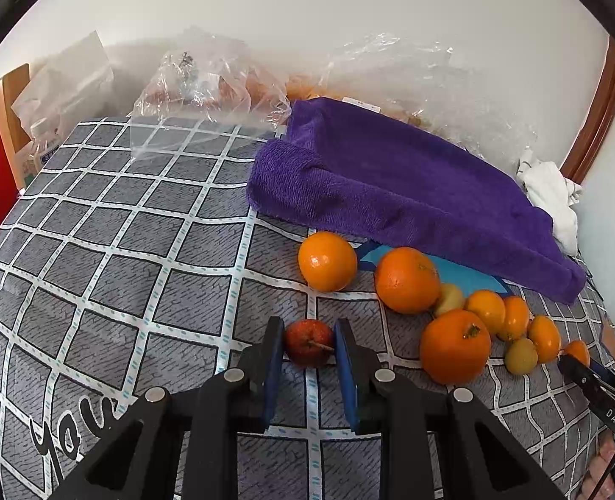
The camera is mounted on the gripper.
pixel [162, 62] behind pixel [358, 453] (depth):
15.1 cm
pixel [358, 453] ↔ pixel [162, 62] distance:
42.4 cm
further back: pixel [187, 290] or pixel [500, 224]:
Pixel [500, 224]
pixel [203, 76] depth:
23.9 cm
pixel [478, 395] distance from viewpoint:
11.4 cm
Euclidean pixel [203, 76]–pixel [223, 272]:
25.4 cm
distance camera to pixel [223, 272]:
13.4 cm
